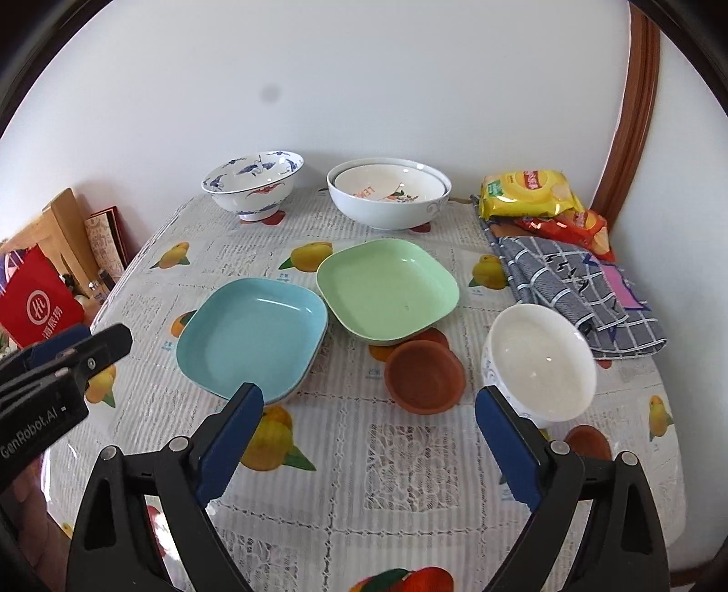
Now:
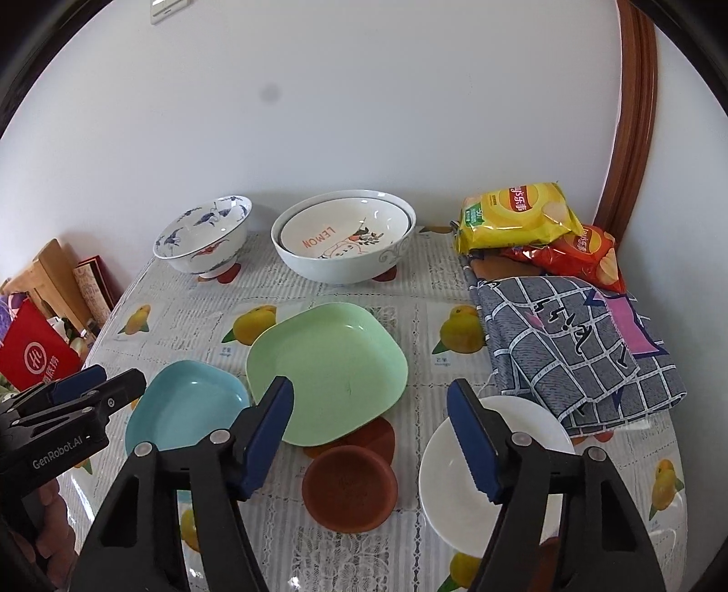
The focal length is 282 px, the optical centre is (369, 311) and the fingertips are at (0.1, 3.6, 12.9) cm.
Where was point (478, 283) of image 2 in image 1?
[500, 238]
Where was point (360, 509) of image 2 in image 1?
[435, 394]
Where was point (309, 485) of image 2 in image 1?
[390, 372]
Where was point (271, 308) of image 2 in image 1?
[326, 243]
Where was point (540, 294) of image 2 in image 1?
[549, 250]
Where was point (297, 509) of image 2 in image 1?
[369, 408]
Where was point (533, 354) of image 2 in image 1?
[550, 283]
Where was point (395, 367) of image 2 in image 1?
[446, 290]
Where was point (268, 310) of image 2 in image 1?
[323, 244]
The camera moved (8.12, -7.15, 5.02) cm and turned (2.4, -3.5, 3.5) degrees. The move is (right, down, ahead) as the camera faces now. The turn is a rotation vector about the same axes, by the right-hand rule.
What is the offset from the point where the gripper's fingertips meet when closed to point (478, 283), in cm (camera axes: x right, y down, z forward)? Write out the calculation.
Same point in image 1: (500, 238)
Lens distortion: too large to triangulate
Depth ≈ 31.1 cm
Right of the camera ≈ 12.8 cm
Down from the camera ≈ -3.3 cm
Offset = (right, down, depth) - fingertips = (12.8, -3.3, 31.1) - (0.1, 3.6, 12.9) = (12.7, -6.9, 18.2) cm
Between the fingers? no
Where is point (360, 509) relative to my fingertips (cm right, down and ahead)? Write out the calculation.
Same point in image 1: (435, 394)
Lens distortion: too large to triangulate
Depth ≈ 17.6 cm
Right of the camera ≈ -0.7 cm
Down from the camera ≈ 15.2 cm
Offset = (right, down, depth) - fingertips = (-0.7, 15.2, 17.6) - (0.1, 3.6, 12.9) = (-0.8, 11.6, 4.7) cm
Between the fingers? no
